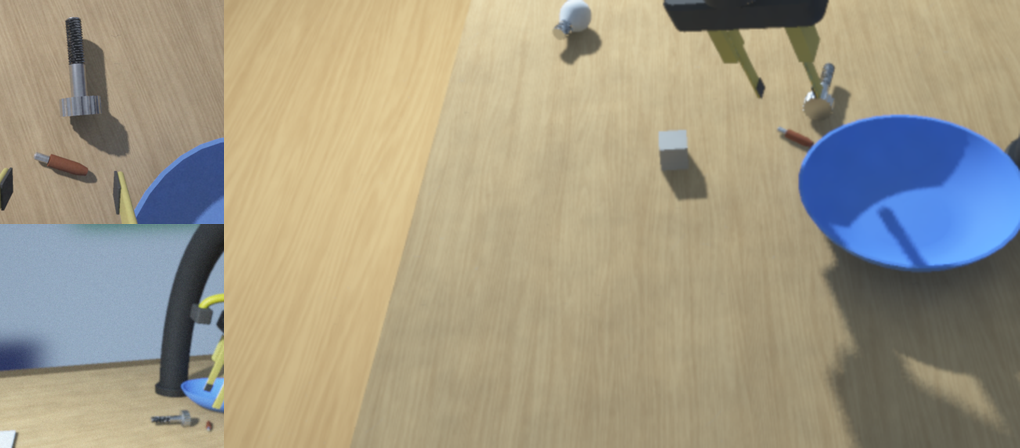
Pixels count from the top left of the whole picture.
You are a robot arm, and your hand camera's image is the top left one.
Straight-line distance, gripper fingertips to the plug @ (62, 164) in centimetres? Tell me briefly.
The plug @ (62, 164) lies roughly 4.7 cm from the fingertips.
am I lined up on the bolt @ (77, 75) to within 2.2 cm
Return a boolean.
false
